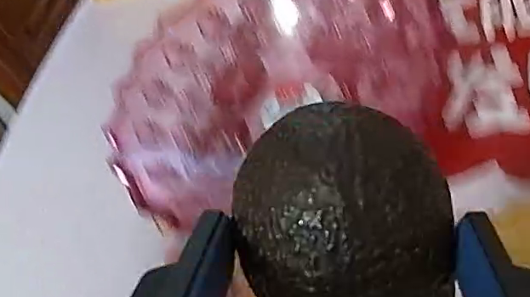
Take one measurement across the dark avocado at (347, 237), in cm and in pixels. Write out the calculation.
True span ≈ 4.7 cm
Endpoints: (241, 239), (454, 236)
Span in pixels = √((454 - 241)² + (239 - 236)²) = 213 px
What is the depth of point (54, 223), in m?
0.423
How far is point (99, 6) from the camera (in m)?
0.627
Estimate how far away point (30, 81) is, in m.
1.245
